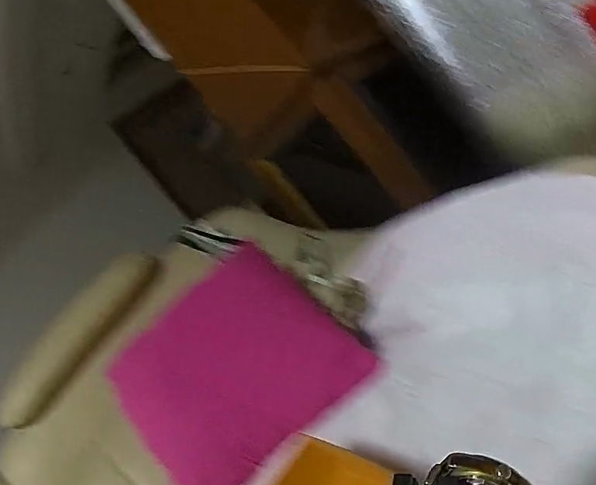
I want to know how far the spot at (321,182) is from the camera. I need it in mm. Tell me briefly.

Seen from the camera, the spot at (321,182) lies at a depth of 1211mm.

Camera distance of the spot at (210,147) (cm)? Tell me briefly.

Measured from the camera, the spot at (210,147) is 495.3cm away.

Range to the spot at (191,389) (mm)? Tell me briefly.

The spot at (191,389) has a depth from the camera of 718mm.

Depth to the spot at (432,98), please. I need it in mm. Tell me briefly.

The camera is separated from the spot at (432,98) by 1072mm.

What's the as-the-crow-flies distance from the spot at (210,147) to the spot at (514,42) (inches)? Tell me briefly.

The real-world distance between the spot at (210,147) and the spot at (514,42) is approximately 171.5in.

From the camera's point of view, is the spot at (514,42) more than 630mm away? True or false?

true

